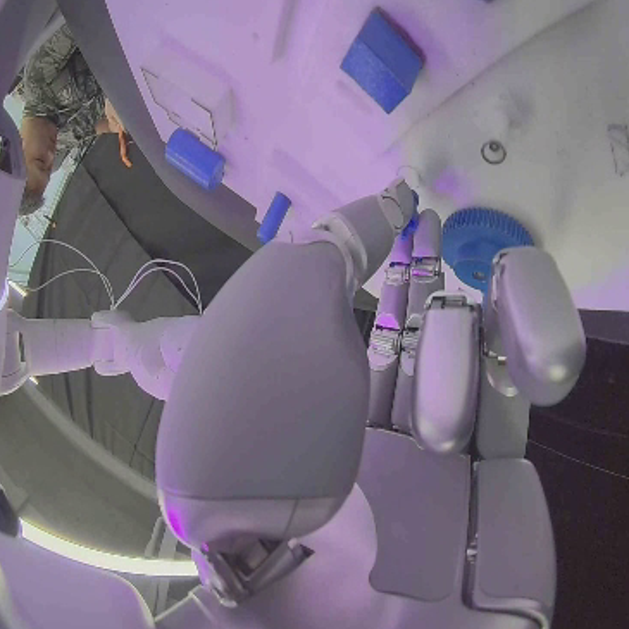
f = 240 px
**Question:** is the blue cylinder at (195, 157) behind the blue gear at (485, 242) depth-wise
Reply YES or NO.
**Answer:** YES.

